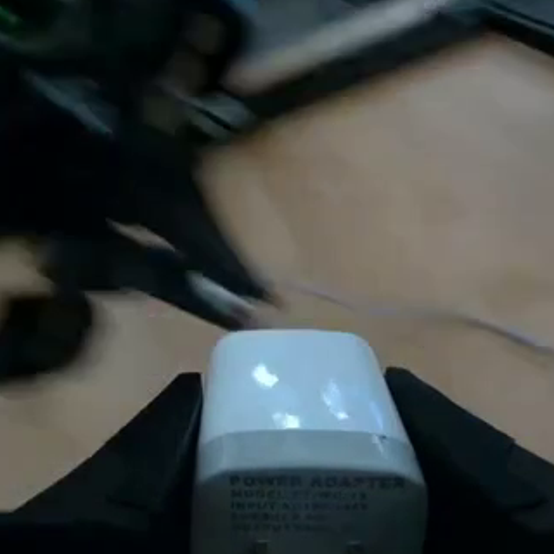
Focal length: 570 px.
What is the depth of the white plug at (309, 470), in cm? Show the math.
Physical size ~ 2.8 cm
Opposite edges: (198, 470), (419, 470)
Size in the image = 419 - 198 = 221 px
Distance from the camera = focal length * physical size / size in the image = 570 * 2.8 / 221 = 7.2 cm
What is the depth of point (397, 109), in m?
0.547
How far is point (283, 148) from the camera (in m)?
0.565
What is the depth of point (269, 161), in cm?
55.4
